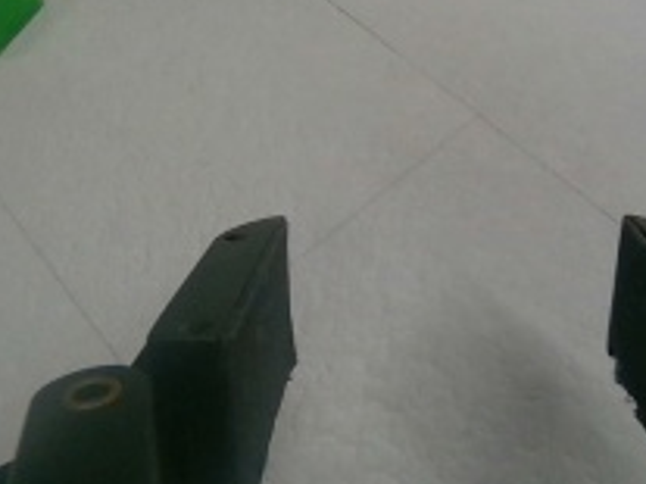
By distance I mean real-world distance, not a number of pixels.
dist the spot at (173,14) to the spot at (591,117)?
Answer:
Straight line: 108 millimetres.
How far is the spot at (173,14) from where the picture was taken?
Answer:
It's 178 millimetres away.
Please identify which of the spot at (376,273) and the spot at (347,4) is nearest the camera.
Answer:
Pretty sure it's the spot at (376,273).
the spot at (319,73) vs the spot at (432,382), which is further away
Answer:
Looks like the spot at (319,73).
